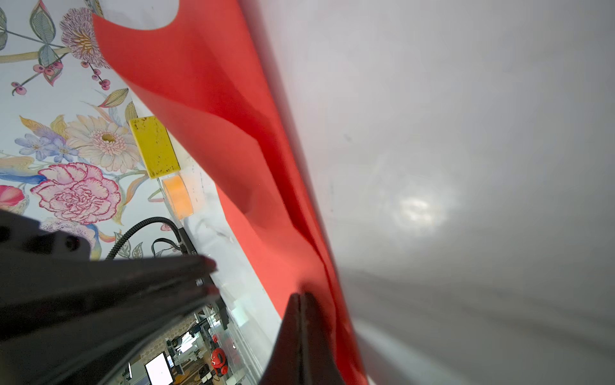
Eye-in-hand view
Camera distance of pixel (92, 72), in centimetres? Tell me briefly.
In camera coordinates, pixel (92, 72) has a depth of 42.4cm.

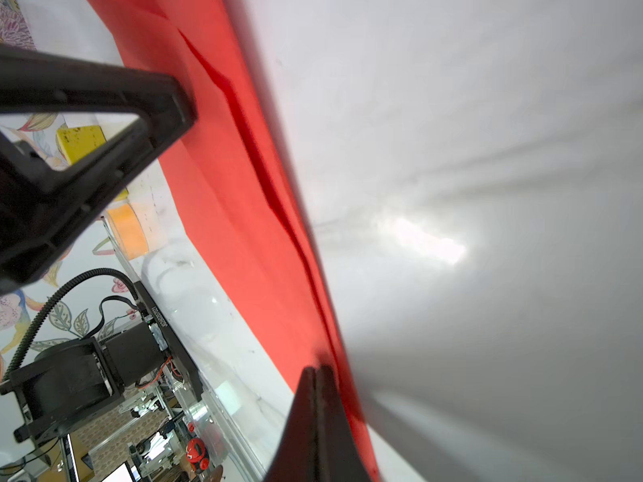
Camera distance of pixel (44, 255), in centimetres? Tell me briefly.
In camera coordinates, pixel (44, 255) has a depth of 8.8cm.

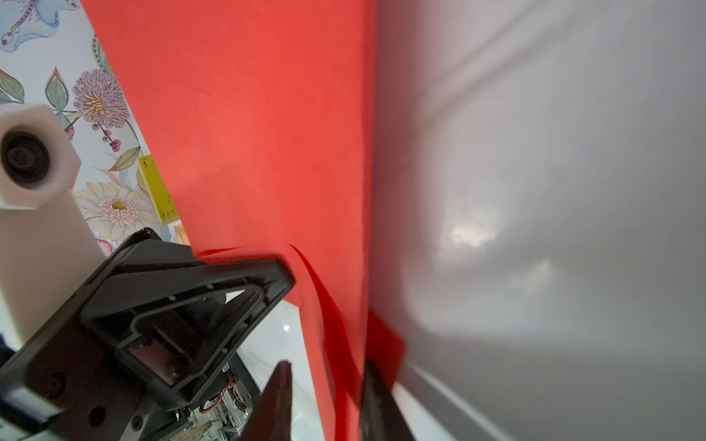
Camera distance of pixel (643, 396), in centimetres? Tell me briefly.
In camera coordinates, pixel (643, 396) has a depth of 5.0cm.

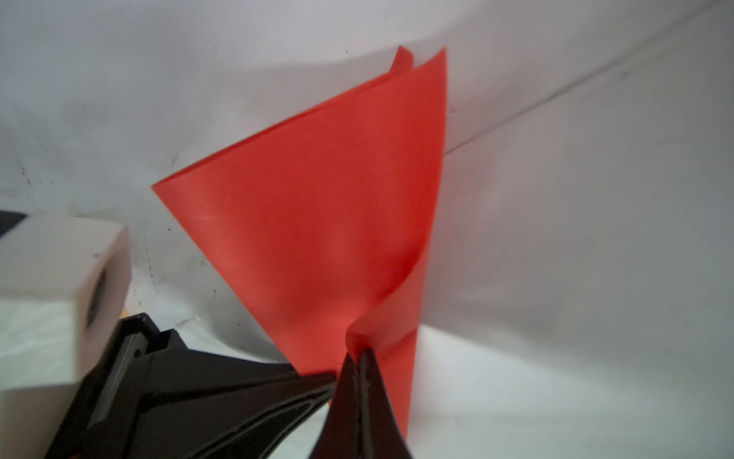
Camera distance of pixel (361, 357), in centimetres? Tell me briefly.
In camera coordinates, pixel (361, 357) has a depth of 8.6cm.

